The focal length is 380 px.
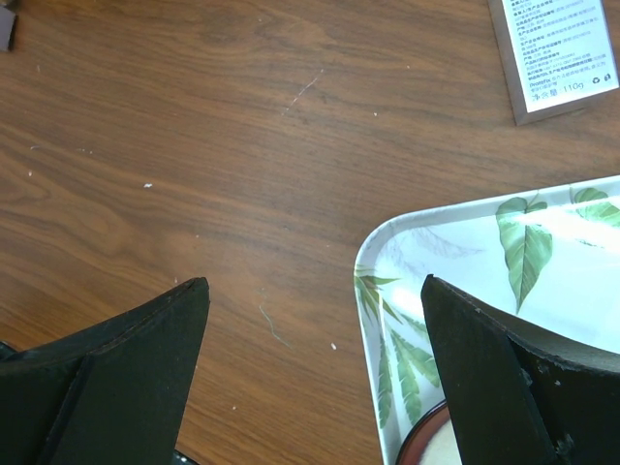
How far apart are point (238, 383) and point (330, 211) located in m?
0.17

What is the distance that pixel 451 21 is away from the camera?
0.25 meters

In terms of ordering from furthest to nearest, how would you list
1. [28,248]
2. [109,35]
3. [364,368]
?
1. [28,248]
2. [109,35]
3. [364,368]

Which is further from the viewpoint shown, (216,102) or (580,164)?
(216,102)

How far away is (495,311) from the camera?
10.4 cm

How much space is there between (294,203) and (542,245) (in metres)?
0.17

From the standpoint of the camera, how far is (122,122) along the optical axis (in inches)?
13.40

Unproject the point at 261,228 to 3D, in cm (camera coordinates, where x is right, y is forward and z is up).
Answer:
(-4.5, 30.5, 0.8)

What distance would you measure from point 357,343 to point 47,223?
332 mm

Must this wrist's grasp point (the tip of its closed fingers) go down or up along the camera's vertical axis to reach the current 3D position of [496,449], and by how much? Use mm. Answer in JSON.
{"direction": "down", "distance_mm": 31}

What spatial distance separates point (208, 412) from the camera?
1.105 feet

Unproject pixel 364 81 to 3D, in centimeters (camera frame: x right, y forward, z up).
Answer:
(3.3, 26.8, 11.1)

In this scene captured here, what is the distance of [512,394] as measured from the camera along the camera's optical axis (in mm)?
79

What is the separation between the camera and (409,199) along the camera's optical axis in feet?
0.87

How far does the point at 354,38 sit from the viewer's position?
0.27m

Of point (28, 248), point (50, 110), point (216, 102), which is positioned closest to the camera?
point (216, 102)

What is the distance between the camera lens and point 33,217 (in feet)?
1.27

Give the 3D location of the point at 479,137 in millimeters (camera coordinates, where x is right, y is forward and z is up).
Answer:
(105, 248, 66)

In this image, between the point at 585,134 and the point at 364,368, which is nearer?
the point at 585,134

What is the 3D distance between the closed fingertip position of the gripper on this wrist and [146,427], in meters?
0.07

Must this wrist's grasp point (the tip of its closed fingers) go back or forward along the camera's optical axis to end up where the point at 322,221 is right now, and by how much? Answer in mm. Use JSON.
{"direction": "forward", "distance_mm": 138}

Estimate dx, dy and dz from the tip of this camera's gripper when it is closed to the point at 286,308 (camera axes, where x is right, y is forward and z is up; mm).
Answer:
(-24, 154, -38)

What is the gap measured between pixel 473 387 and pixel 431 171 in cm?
18.4

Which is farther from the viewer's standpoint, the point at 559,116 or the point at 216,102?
the point at 216,102

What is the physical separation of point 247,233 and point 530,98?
0.702 ft

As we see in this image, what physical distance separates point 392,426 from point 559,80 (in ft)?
0.80

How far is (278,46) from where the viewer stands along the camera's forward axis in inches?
11.30
